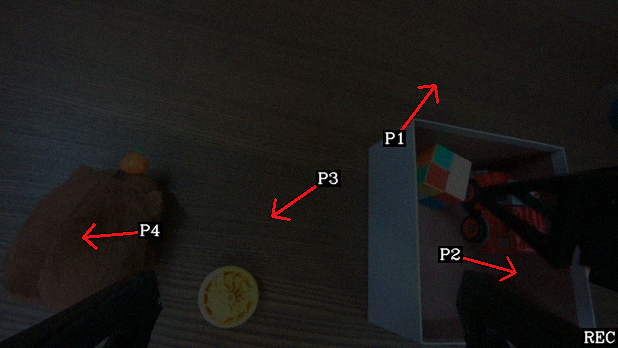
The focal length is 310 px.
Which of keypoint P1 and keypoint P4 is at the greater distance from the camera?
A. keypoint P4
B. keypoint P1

B

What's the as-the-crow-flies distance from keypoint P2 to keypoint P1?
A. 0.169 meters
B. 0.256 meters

B

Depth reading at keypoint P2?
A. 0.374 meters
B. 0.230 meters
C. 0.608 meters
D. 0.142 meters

A

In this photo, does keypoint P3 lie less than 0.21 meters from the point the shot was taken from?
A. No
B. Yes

A

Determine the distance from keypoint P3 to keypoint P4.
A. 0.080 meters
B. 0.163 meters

B

